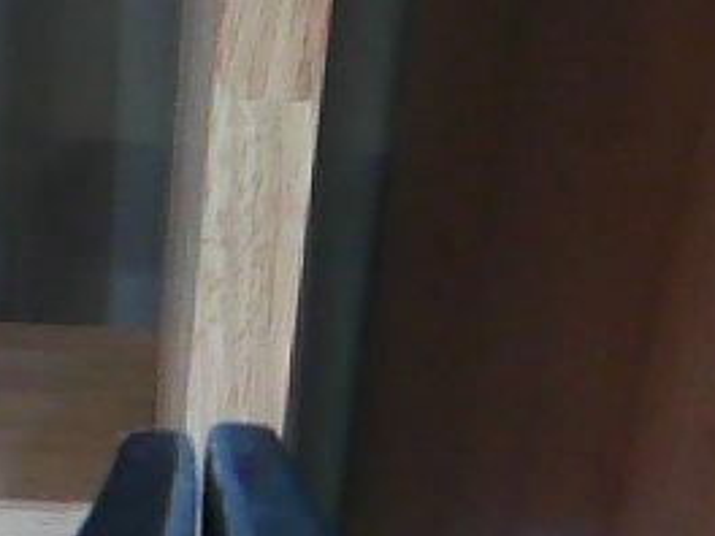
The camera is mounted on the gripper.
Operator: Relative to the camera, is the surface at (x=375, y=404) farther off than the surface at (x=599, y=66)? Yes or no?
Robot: Yes.
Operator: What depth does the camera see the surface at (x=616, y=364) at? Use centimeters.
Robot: 44.7
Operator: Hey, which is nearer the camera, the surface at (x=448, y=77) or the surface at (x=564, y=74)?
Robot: surface at (x=564, y=74)
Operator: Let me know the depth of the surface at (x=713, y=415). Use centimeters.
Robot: 39.3
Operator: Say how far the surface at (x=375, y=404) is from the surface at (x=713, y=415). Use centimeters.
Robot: 33.6
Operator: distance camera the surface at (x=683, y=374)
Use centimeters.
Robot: 40.7
